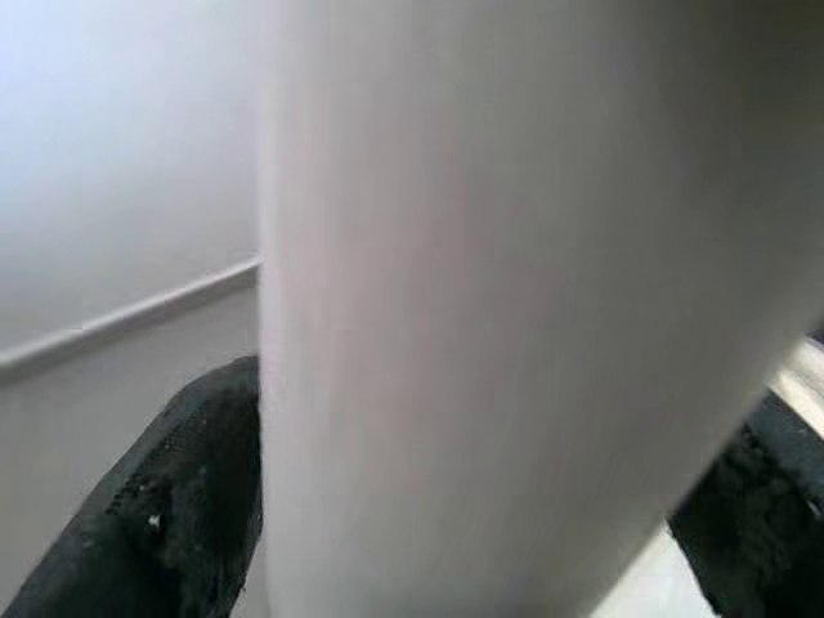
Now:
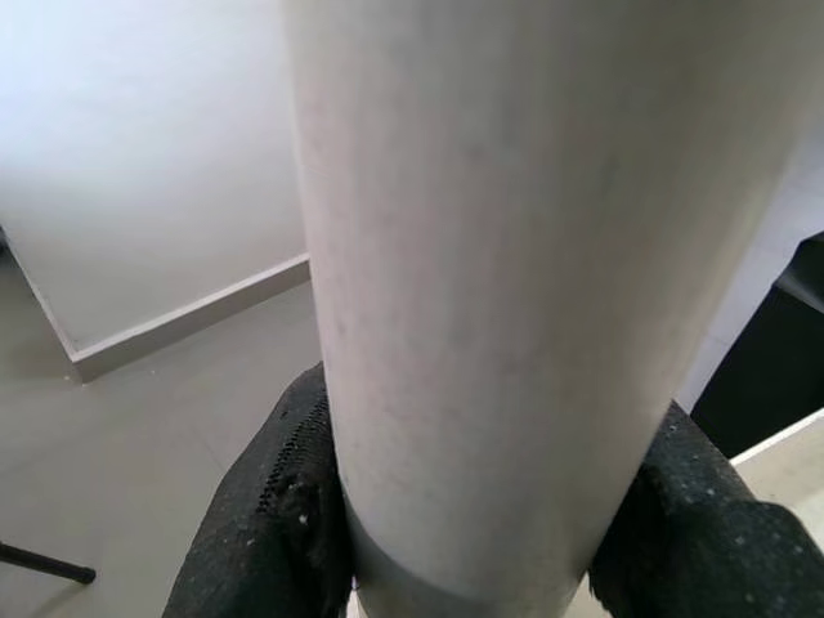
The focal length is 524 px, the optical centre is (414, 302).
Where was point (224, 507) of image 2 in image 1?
on the gripper
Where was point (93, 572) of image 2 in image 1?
out of view
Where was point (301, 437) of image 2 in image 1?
on the gripper
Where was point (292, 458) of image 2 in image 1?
on the gripper
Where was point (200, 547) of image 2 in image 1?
on the gripper
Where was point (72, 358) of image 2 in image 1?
out of view
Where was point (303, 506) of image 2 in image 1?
on the gripper
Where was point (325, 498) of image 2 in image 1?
on the gripper
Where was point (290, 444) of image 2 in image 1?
on the gripper
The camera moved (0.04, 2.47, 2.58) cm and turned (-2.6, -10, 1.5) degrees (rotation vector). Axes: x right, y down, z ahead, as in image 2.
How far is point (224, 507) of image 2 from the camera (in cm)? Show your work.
Same point in image 1: it moves with the camera, so can't triangulate
Estimated depth ≈ 6.3 cm
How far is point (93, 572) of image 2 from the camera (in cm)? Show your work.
Same point in image 1: out of view, so can't triangulate
Estimated depth ≈ 82.9 cm
